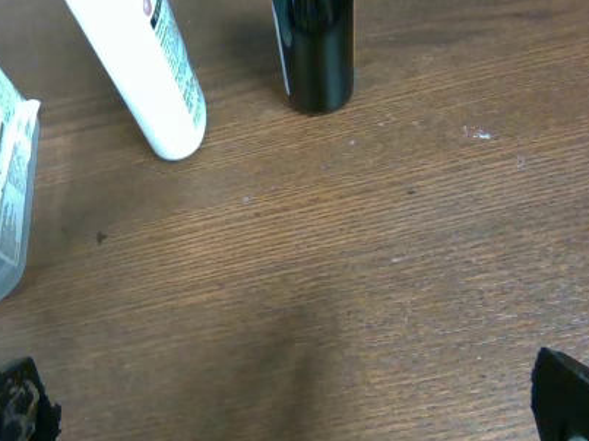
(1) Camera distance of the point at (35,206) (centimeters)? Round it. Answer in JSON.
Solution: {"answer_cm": 22}
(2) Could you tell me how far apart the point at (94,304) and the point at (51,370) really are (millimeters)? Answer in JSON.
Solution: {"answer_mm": 30}
